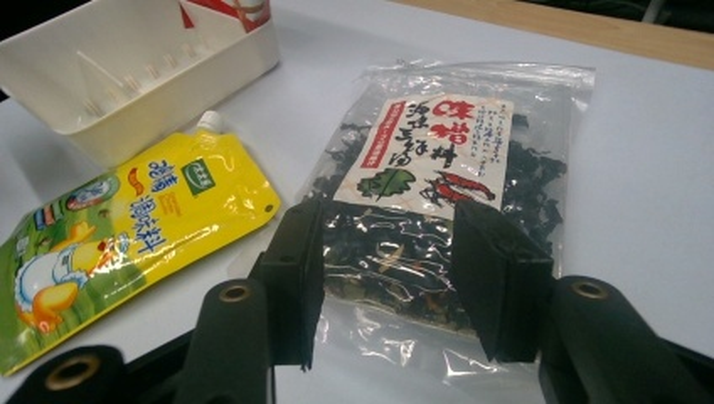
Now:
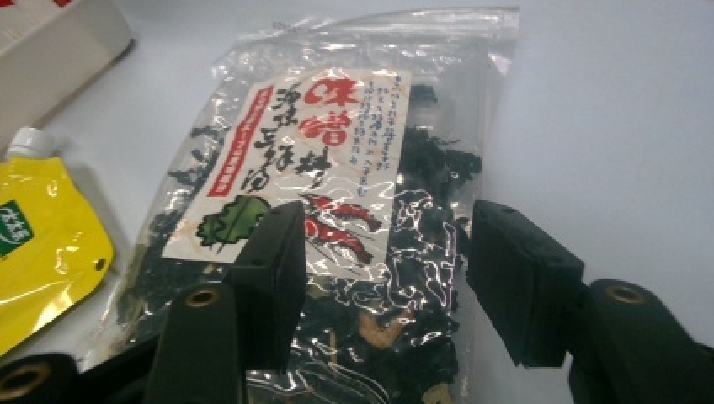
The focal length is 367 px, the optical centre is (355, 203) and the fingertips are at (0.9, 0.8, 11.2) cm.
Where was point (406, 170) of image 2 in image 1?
[512, 165]
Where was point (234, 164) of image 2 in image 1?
[379, 149]
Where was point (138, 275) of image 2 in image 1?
[317, 209]
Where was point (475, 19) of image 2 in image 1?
[561, 73]
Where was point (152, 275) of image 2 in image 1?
[328, 209]
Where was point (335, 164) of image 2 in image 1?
[460, 155]
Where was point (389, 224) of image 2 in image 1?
[501, 197]
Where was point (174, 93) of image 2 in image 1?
[315, 101]
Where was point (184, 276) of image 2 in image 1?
[352, 212]
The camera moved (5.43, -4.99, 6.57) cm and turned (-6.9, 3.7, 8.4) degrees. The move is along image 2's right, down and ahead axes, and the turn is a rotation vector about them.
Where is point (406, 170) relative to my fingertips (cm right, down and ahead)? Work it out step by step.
Same point in image 1: (512, 165)
Lens distortion: small
Without the rotation = (512, 165) rotated by (6.9, -3.7, -8.4) degrees = (478, 100)
Disparity in x = 478 - 406 = 72 px
Pixels from centre = 478 - 355 = 123 px
Depth = (focal length * move right - pixels from centre * move ahead) / disparity = (367 * 5.43 - 123 * 6.57) / 72 = (1992.81 - 808.11) / 72 = 1184.7 / 72 = 16.5 cm
Right of the camera = (x - centre x) * depth / focal length = (406 - 355) * 16.5 / 367 = 2.3 cm
Down from the camera = (y - centre y) * depth / focal length = (170 - 203) * 16.5 / 367 = -1.5 cm
Offset = (right, down, depth) - fingertips = (2.3, -1.5, 16.5) - (0.9, 0.8, 11.2) = (1.4, -2.3, 5.3) cm
Would the fingertips close on that exact spot? no
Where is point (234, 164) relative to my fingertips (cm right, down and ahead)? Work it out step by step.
Same point in image 1: (379, 149)
Lens distortion: small
Without the rotation = (379, 149) rotated by (6.9, -3.7, -8.4) degrees = (344, 102)
Disparity in x = 344 - 234 = 110 px
Pixels from centre = 344 - 355 = -11 px
Depth = (focal length * move right - pixels from centre * move ahead) / disparity = (367 * 5.43 - (-11) * 6.57) / 110 = (1992.81 - (-72.27)) / 110 = 2065.08 / 110 = 18.8 cm
Right of the camera = (x - centre x) * depth / focal length = (234 - 355) * 18.8 / 367 = -6.2 cm
Down from the camera = (y - centre y) * depth / focal length = (164 - 203) * 18.8 / 367 = -2.0 cm
Offset = (right, down, depth) - fingertips = (-6.2, -2.0, 18.8) - (0.9, 0.8, 11.2) = (-7.1, -2.8, 7.6) cm
Would the fingertips close on that exact spot? no
